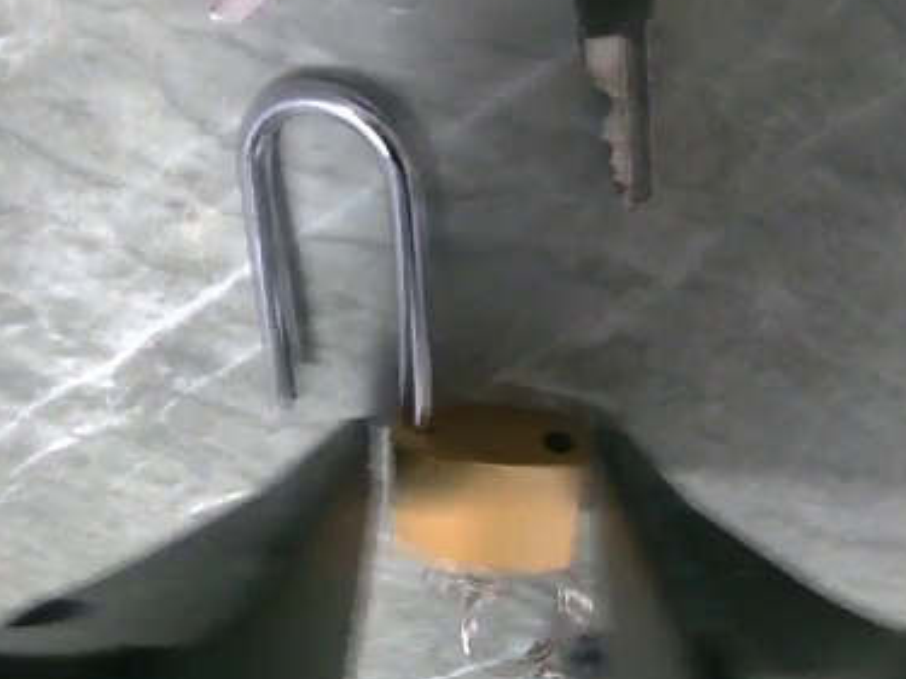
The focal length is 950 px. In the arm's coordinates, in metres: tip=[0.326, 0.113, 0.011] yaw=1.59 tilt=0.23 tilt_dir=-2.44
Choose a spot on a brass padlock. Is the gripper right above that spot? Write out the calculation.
Brass padlock: pixel (486, 474)
Spot straight below the gripper: (490, 447)
Error right in the image ≈ 0.001 m
Error up in the image ≈ 0.004 m
Image right, in the arm's axes = (cos(yaw), sin(yaw)) = (cos(1.59), sin(1.59)) = (-0.019, 1.000)
Image up, in the arm's axes = (-sin(yaw), cos(yaw)) = (-1.000, -0.019)
Move = error right × image right + error up × image up = 0.001 × (-0.019, 1.000) + 0.004 × (-1.000, -0.019) = (-0.004, 0.001) m
New position = tip + move = (0.326, 0.113) + (-0.004, 0.001) = (0.322, 0.114) m
Length of the move = √((-0.004)² + 0.001²) = 0.004 m
Lined up (within 0.02 m)? 0.004 < 0.02, so yes
